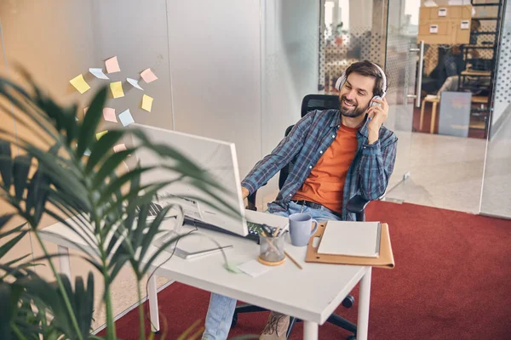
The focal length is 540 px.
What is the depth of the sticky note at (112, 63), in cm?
254.3
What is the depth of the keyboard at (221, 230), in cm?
200.2
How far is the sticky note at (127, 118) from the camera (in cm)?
267.4
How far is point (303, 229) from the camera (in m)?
1.862
